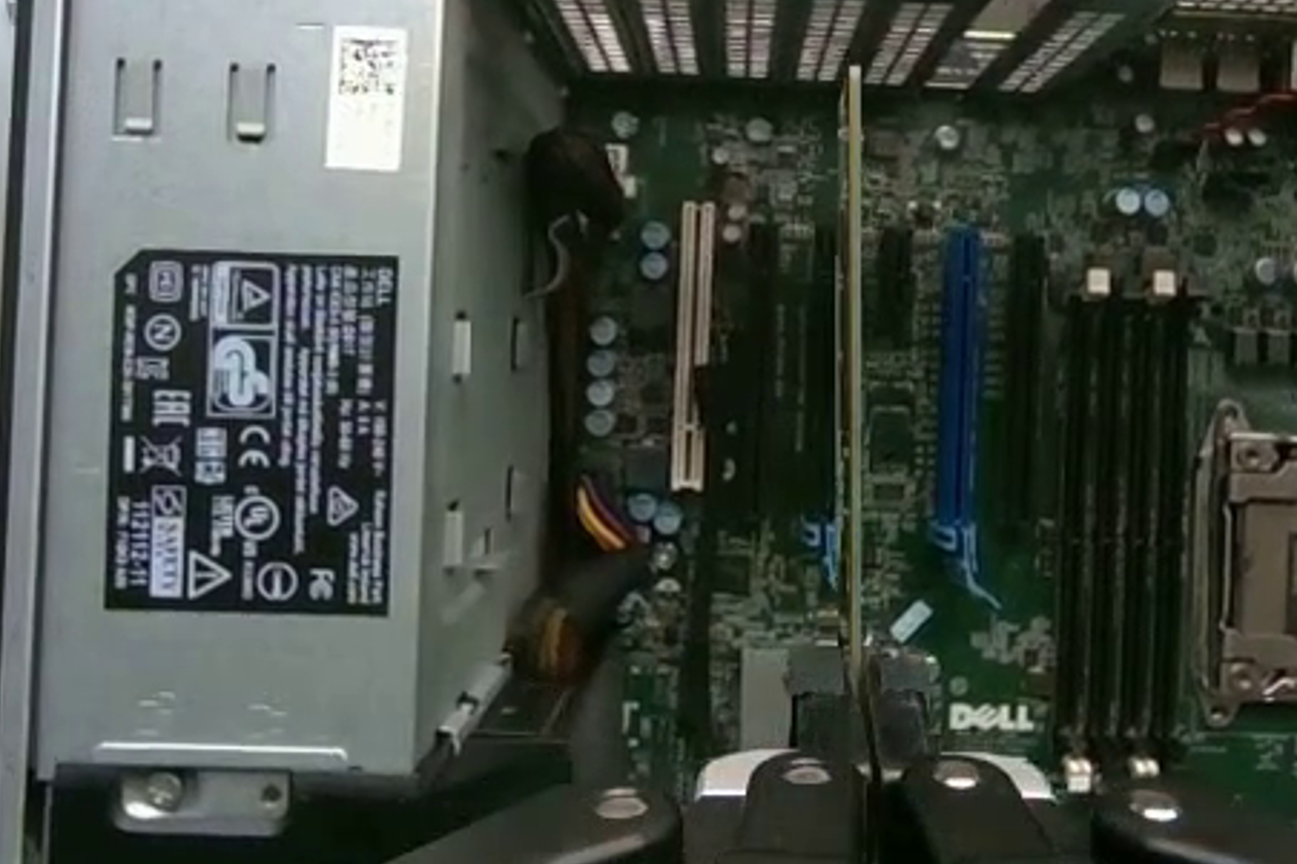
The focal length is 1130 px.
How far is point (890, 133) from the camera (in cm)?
35.1
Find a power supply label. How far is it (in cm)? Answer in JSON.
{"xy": [253, 423], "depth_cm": 20.0}
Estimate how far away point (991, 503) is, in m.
0.351
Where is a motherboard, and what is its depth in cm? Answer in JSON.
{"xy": [1189, 322], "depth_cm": 35.2}
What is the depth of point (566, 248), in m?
0.312
